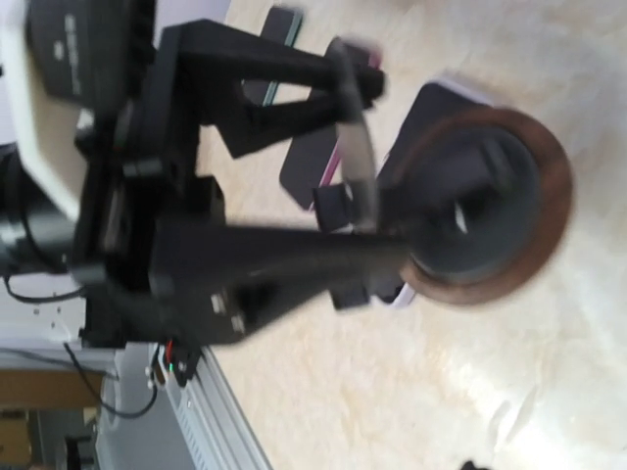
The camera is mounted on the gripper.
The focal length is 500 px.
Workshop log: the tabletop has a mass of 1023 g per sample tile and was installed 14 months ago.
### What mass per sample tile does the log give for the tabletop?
The log gives a mass of 1023 g per sample tile.

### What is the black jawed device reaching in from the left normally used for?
Gripping and picking up objects

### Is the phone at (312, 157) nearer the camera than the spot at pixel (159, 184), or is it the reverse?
spot at pixel (159, 184)

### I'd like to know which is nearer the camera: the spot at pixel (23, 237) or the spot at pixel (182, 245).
spot at pixel (182, 245)

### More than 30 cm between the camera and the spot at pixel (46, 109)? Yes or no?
No

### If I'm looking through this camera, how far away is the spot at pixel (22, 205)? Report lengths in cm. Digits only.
16.6

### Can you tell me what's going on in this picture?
A black robotic gripper is holding a round, dark object with a brown rim above a pale marbled surface where several flat, dark, phone-like items lie.

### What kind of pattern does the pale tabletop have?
Marbled

